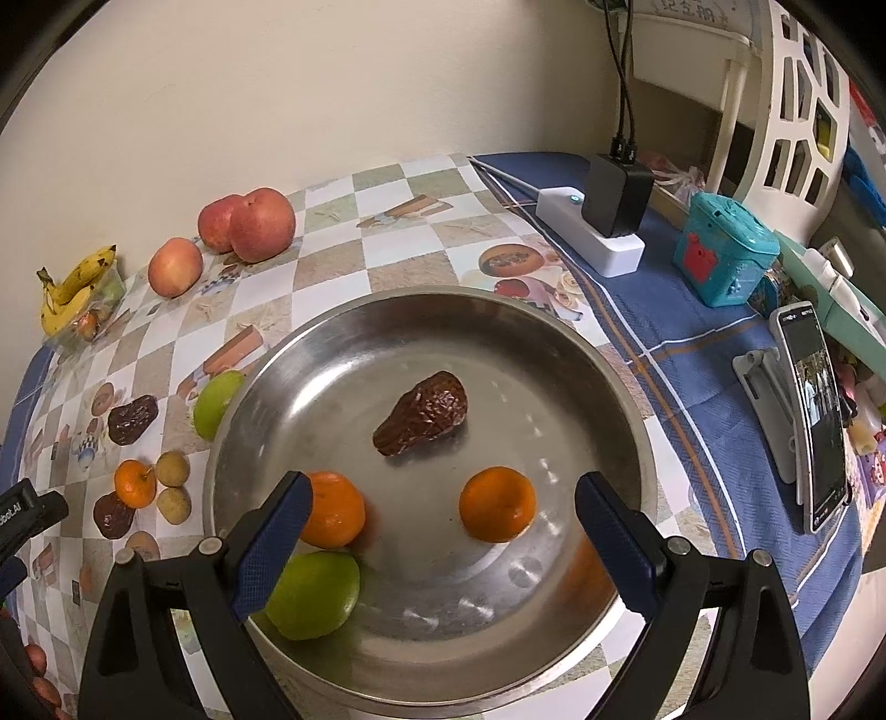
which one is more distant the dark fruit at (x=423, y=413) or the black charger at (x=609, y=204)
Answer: the black charger
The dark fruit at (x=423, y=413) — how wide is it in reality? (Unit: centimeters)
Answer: 2.8 cm or so.
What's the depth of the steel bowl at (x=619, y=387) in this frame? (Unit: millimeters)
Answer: It's 161 mm away.
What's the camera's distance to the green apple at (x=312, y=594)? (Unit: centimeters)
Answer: The camera is 11.7 cm from the green apple at (x=312, y=594).
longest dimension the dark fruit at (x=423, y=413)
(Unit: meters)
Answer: Estimated 0.056 m.
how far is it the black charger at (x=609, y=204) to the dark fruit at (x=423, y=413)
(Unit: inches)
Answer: I'd say 8.5 in.
